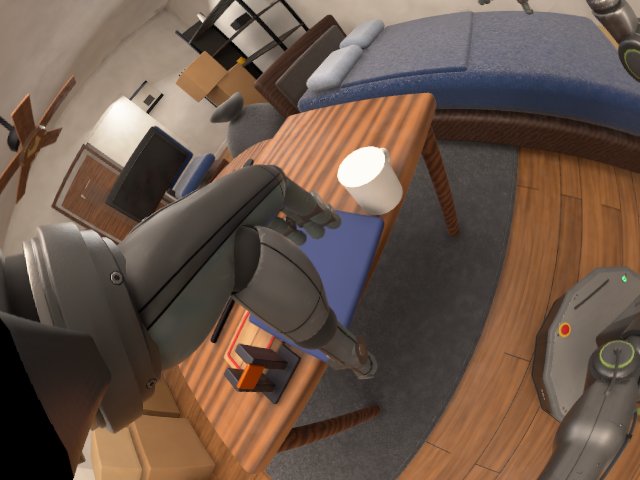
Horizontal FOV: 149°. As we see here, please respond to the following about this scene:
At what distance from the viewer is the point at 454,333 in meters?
0.879

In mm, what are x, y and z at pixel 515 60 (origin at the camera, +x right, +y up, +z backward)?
(967, 888, -705)

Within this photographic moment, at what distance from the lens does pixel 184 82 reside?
215.1cm

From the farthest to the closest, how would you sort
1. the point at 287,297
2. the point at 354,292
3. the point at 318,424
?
the point at 318,424 > the point at 354,292 > the point at 287,297

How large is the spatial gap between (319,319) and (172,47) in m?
4.693

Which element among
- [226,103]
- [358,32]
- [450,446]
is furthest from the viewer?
[226,103]

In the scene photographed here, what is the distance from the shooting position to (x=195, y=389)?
1.714 ft

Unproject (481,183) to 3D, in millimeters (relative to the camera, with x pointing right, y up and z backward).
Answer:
(847, 296, -1077)

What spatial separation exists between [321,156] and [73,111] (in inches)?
159.37

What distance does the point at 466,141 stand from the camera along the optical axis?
1226mm

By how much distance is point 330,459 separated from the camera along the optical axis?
34.23 inches

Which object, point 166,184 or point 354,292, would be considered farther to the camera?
point 166,184

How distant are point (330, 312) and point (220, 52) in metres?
3.884

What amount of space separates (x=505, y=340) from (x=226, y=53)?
416.4 cm

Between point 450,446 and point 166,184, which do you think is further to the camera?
point 166,184

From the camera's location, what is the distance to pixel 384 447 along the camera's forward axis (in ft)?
2.581

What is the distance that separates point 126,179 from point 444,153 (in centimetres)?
268.3

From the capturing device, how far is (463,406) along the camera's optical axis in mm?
727

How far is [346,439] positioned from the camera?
89.3cm

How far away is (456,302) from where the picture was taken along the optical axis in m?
0.933

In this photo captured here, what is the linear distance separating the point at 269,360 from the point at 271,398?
0.095m

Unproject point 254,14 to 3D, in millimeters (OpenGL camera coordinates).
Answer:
(-634, 2181, -1611)

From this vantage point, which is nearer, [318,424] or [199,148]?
[318,424]
